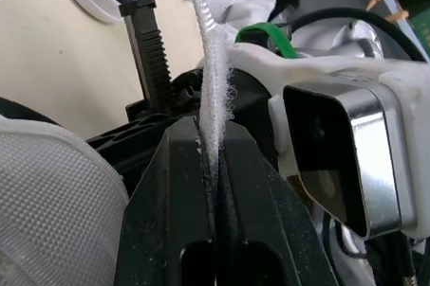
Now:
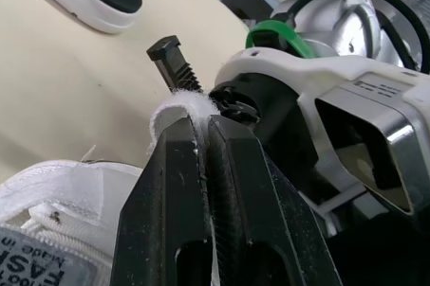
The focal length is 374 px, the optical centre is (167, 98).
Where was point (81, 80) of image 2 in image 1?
[43, 37]
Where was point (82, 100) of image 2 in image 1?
[34, 54]
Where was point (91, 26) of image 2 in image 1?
[80, 3]
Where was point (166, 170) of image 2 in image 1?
on the gripper
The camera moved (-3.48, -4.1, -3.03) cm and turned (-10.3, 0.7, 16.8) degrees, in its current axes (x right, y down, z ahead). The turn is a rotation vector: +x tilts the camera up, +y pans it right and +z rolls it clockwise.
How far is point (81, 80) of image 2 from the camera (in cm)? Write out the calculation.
Same point in image 1: (43, 37)
Lens distortion: small
Corrected for the turn = (43, 37) rotated by (10.3, -0.7, -16.8) degrees = (10, 7)
Shift in y = 7 − 80 = -73 px
Pixels from centre = 7 − 98 = -91 px
Depth = (focal length × move down − pixels from centre × move ahead) / shift = (374 × (-4.1) − (-91) × (-3.03)) / (-73) = (-1533.4 − 275.73) / (-73) = -1809.13 / (-73) = 24.8 cm
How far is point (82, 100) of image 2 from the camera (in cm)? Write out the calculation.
Same point in image 1: (34, 54)
Lens distortion: small
Corrected for the turn = (34, 54) rotated by (10.3, -0.7, -16.8) degrees = (8, 27)
Shift in x = 8 − 82 = -74 px
Pixels from centre = 8 − 167 = -159 px
Depth = (focal length × move right − pixels from centre × move ahead) / shift = (374 × (-3.48) − (-159) × (-3.03)) / (-74) = (-1301.52 − 481.77) / (-74) = -1783.29 / (-74) = 24.1 cm
